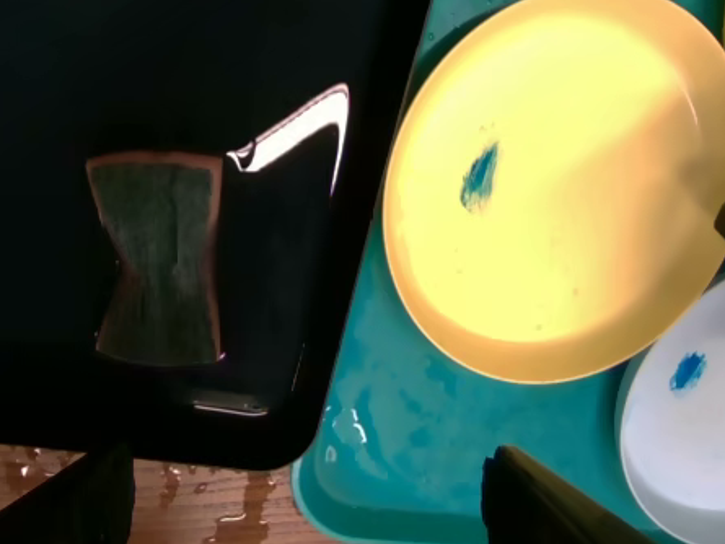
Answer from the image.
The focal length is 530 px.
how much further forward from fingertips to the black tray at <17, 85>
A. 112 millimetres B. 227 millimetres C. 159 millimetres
C.
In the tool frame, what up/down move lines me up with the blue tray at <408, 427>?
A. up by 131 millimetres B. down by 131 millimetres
B.
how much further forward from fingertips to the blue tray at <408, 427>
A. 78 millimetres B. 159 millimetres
B.
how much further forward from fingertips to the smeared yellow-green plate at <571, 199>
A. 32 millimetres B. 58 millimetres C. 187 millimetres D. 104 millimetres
C.
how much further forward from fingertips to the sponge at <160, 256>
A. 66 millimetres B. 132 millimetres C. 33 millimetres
B.
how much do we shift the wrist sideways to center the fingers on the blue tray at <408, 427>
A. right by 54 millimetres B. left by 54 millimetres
A.
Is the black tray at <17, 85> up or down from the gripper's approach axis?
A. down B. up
B.
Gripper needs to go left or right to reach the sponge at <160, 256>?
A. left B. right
A.
